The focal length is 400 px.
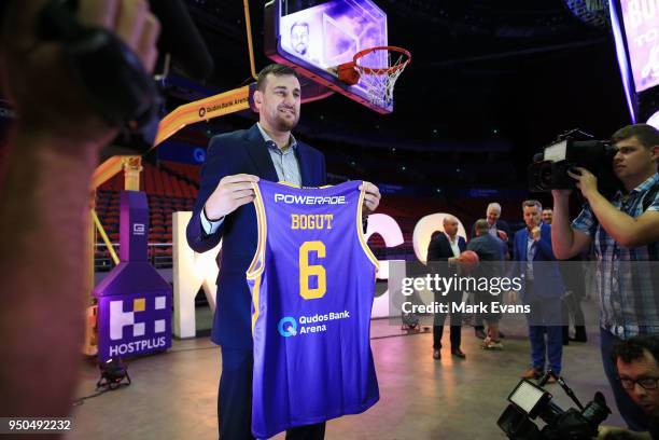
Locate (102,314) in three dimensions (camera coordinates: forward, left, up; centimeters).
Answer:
(465, 262, -109)

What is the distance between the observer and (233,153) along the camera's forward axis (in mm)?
1866

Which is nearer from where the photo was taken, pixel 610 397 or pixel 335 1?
pixel 610 397

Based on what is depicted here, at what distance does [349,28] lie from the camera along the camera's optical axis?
600cm

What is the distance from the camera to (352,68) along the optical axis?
5449mm

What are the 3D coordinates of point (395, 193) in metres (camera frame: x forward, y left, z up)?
(24.33, -4.00, 1.59)

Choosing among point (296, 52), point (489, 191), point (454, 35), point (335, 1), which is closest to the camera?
point (296, 52)

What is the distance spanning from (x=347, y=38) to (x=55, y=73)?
20.1ft

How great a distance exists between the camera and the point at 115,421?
328 cm

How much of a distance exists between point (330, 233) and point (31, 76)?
5.60ft

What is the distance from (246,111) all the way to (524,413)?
1717 cm

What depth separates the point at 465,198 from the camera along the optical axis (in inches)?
1066

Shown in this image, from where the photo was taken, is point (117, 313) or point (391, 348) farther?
point (391, 348)

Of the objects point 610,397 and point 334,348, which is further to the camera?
point 610,397

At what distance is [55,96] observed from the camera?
40cm

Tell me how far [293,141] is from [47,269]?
5.90ft

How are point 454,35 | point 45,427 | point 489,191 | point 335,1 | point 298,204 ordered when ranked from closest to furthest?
1. point 45,427
2. point 298,204
3. point 335,1
4. point 454,35
5. point 489,191

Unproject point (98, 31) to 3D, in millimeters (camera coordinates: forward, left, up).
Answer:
(407, 234, 190)

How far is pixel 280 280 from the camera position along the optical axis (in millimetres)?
1864

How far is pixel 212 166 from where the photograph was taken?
6.10 ft

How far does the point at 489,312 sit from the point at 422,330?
1.50m

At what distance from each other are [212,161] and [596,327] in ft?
27.4

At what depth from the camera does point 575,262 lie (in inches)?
239
